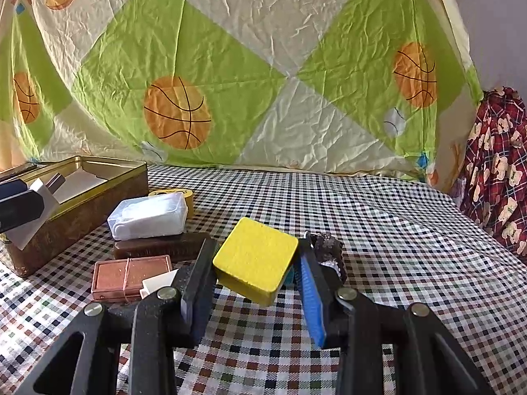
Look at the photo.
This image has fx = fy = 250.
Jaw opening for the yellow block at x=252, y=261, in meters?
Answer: Approximately 0.029 meters.
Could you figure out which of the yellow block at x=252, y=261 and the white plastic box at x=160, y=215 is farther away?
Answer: The white plastic box.
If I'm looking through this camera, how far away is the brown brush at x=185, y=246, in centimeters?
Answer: Approximately 23.2 centimeters.
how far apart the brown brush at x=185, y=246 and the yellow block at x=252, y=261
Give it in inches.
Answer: Approximately 6.0 inches.
